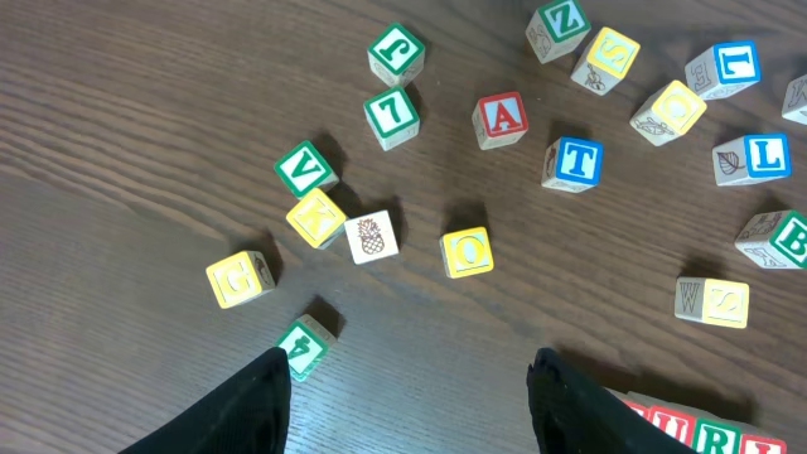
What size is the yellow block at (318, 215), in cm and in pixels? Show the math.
True size ≈ 3.0 cm
Edge pixels: (300, 234), (332, 202)
Apparent size = √((332 - 300)² + (234 - 202)²) = 45 px
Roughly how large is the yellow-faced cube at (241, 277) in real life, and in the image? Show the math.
True size ≈ 3.7 cm
Edge pixels: (214, 289), (267, 267)
Apparent size = √((267 - 214)² + (289 - 267)²) = 57 px
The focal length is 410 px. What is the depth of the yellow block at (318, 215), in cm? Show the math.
Distance from the camera = focal length × true size / apparent size = 410 × 3.0 / 45 = 27.3 cm
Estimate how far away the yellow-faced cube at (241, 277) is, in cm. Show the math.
Distance from the camera = focal length × true size / apparent size = 410 × 3.7 / 57 = 26.6 cm
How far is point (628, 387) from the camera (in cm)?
29.5
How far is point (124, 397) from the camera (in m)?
0.293
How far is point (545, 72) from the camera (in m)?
0.317
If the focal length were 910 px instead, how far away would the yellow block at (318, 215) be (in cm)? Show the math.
Distance from the camera = focal length × true size / apparent size = 910 × 3.0 / 45 = 60.7 cm
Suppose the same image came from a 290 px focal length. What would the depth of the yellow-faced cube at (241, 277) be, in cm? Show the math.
Distance from the camera = focal length × true size / apparent size = 290 × 3.7 / 57 = 18.8 cm
